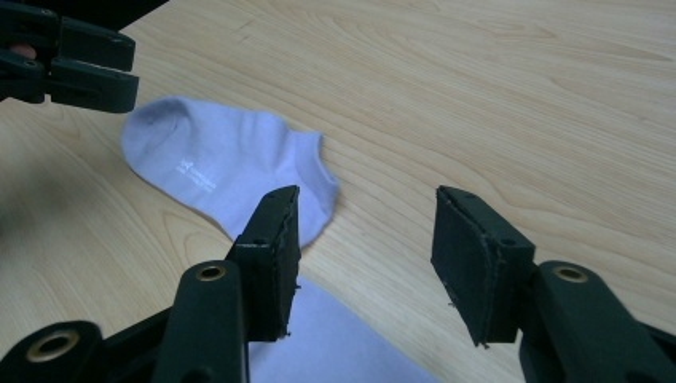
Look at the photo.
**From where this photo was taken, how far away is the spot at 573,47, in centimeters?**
It's 25.2 cm away.

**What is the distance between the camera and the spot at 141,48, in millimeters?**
Roughly 368 mm from the viewpoint.

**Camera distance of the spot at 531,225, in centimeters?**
It's about 17.9 cm away.

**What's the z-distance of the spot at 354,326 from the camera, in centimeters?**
It's about 15.8 cm away.

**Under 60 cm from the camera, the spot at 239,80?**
Yes

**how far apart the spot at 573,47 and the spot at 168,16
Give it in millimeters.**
I'd say 411 mm.

